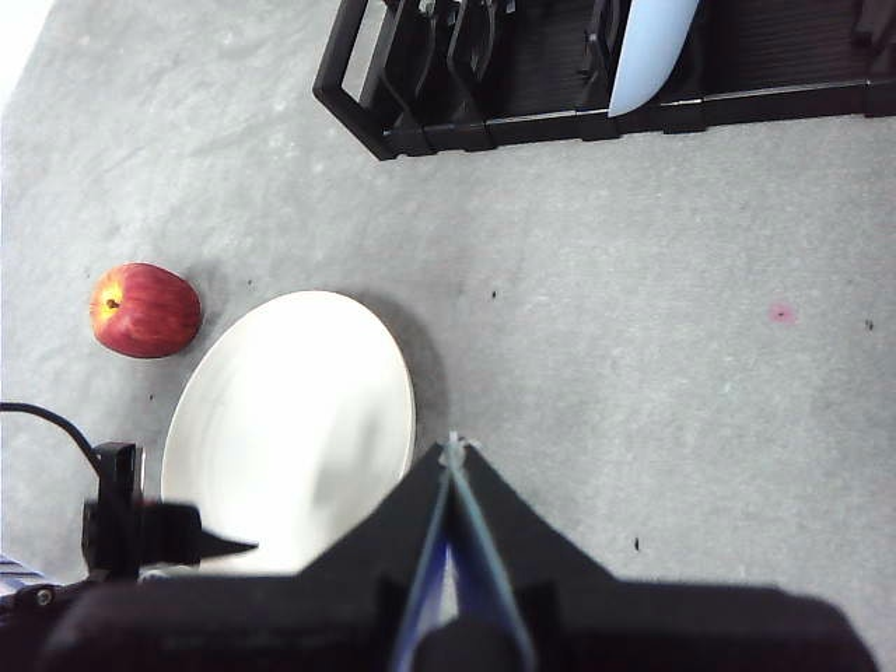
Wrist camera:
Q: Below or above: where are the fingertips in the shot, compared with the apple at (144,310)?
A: Below.
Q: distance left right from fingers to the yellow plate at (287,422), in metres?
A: 0.117 m to the left.
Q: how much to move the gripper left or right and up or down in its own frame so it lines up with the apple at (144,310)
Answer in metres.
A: 0.228 m to the left / 0.078 m down.
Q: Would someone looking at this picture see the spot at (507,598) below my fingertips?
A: Yes.
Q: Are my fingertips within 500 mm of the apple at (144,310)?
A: Yes.
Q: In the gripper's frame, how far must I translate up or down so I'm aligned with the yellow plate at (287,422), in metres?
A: 0.141 m down.
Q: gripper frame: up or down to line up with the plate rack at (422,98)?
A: Up.
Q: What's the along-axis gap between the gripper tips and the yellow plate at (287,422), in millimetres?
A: Around 267 mm.
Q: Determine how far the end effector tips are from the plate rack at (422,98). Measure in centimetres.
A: Around 35.9 cm.
